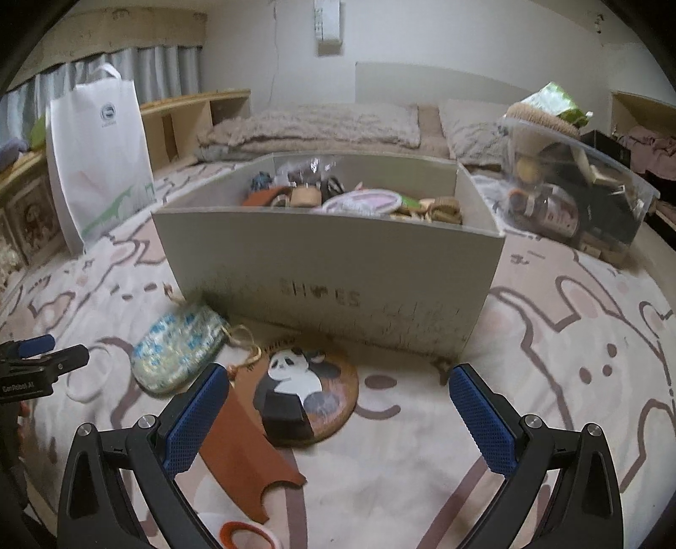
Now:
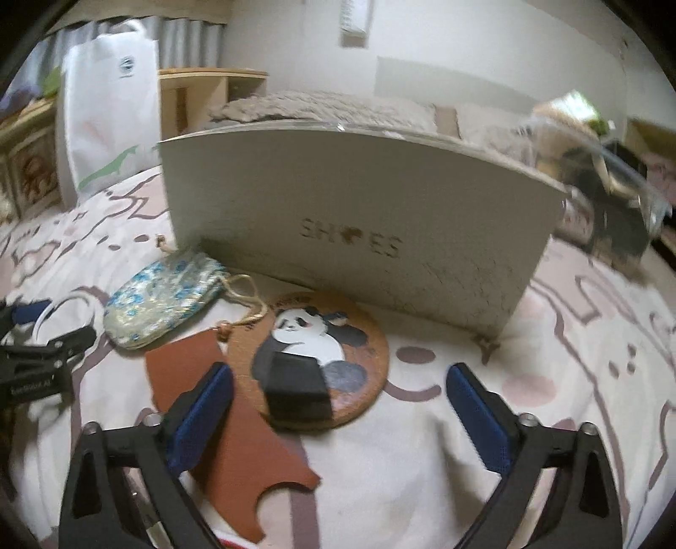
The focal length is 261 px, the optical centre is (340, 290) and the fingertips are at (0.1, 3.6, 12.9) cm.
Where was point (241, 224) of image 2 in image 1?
[234, 282]
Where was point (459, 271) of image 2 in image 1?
[413, 313]
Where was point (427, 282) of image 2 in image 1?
[386, 323]
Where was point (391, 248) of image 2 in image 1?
[352, 299]
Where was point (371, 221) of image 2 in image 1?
[334, 280]
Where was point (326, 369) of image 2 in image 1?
[308, 399]
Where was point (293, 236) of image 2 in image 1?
[276, 292]
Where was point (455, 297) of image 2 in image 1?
[413, 332]
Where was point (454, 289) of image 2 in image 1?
[410, 326]
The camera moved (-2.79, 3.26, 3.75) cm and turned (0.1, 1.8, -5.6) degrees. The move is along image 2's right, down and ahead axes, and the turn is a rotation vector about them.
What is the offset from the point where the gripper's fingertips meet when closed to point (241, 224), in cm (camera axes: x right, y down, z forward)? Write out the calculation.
Match in image 1: (234, 282)
Lens distortion: too large to triangulate
Depth ~ 17.8 cm
Right of the camera ~ -7.3 cm
Down from the camera ~ -4.9 cm
Offset = (right, down, depth) - fingertips = (-7.3, -4.9, 17.8) - (0.1, 3.6, 12.9) = (-7.4, -8.5, 4.9) cm
Would the fingertips close on that exact spot? no
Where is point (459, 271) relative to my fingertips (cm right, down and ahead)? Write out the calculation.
Match in image 1: (413, 313)
Lens distortion: too large to triangulate
Depth ~ 14.5 cm
Right of the camera ~ 7.2 cm
Down from the camera ~ -1.1 cm
Offset = (right, down, depth) - fingertips = (7.2, -1.1, 14.5) - (0.1, 3.6, 12.9) = (7.1, -4.7, 1.6) cm
Would the fingertips close on that exact spot? no
